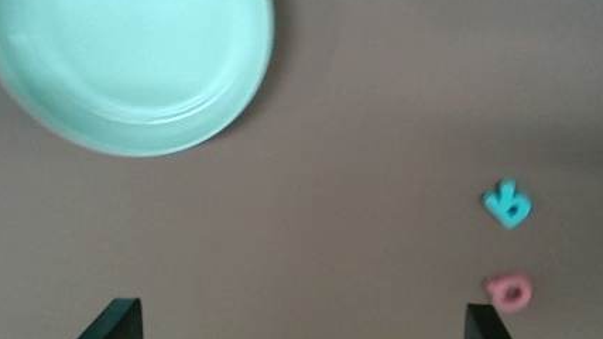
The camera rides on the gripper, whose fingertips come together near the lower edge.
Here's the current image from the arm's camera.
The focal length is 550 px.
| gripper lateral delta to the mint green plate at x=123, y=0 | left by 0.141 m |
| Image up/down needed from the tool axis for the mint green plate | up |
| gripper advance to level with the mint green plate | 0.229 m |
